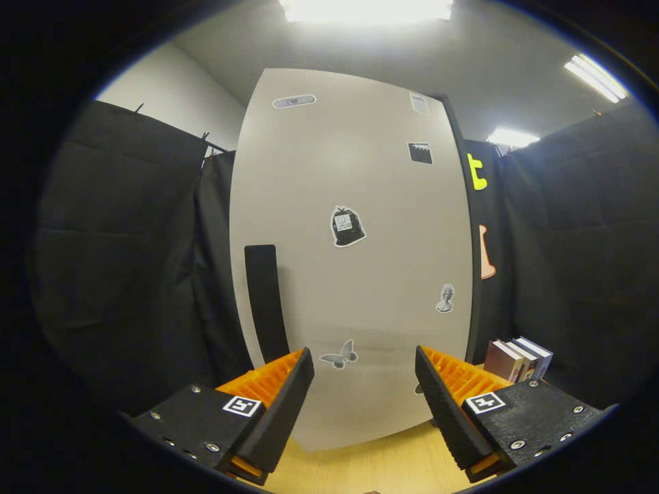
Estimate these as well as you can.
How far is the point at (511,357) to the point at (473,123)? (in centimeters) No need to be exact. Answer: 306 centimeters
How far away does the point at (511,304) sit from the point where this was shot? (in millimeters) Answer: 833 millimeters
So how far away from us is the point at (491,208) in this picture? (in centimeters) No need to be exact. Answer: 91 centimeters
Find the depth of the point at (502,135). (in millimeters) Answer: 1984 millimeters
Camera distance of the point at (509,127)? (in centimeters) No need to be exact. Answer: 184 centimeters
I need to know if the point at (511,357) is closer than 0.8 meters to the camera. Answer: yes
